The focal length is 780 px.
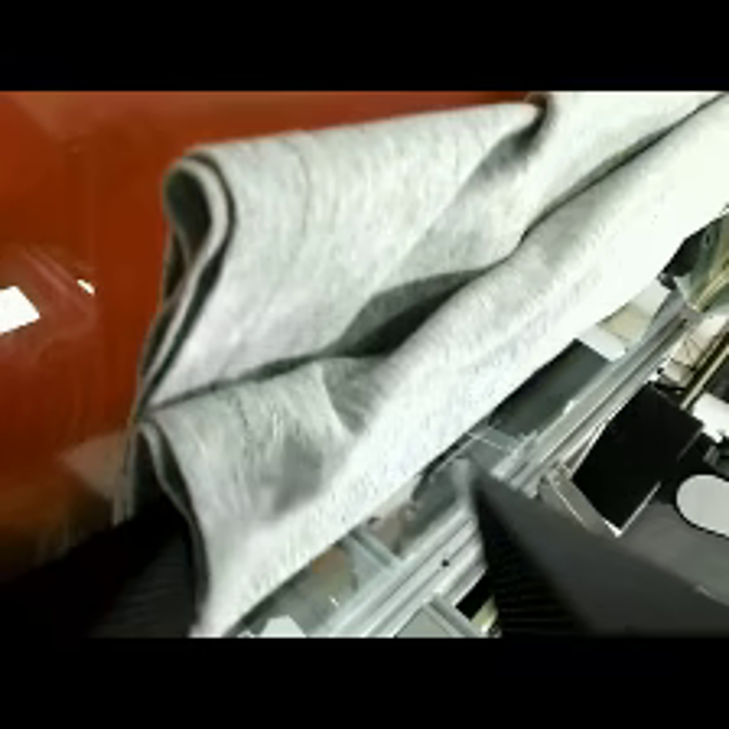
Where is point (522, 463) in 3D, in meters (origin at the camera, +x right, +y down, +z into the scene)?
(0.150, 0.071, 0.644)

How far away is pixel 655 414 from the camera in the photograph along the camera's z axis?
77.2 centimetres

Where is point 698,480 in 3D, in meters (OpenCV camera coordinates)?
(0.337, 0.097, 0.736)

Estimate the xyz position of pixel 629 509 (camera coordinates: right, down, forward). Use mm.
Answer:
(292, 133, 788)

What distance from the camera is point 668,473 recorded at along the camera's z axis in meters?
0.752

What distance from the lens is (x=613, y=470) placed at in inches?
31.07

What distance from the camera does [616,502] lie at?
79.7cm

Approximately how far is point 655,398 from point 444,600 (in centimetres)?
36.4

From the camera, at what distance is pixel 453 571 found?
1.896 ft

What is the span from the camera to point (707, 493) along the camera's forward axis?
0.730 meters

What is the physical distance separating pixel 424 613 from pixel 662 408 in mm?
372

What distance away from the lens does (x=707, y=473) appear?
0.732 metres

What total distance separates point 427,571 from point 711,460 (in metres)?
0.339

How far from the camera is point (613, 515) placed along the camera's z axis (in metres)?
0.806

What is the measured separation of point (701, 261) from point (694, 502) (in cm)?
24.0

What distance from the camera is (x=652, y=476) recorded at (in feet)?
2.502
